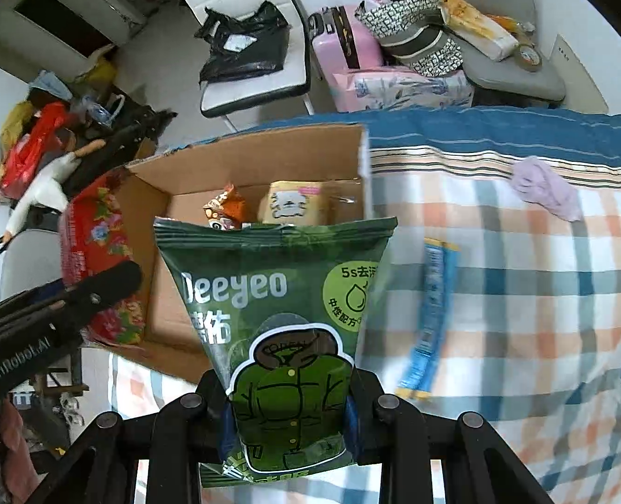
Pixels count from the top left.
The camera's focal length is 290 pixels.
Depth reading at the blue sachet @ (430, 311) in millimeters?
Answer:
285 millimetres
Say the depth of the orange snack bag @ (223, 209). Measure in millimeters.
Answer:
348 millimetres
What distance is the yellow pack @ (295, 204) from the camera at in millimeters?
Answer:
318 millimetres
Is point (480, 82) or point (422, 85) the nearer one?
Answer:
Point (480, 82)
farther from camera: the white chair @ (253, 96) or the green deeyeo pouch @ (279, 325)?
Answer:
The white chair
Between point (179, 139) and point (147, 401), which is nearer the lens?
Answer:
Point (147, 401)
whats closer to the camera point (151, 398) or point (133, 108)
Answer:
Point (151, 398)
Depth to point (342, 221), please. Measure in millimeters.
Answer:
352 millimetres
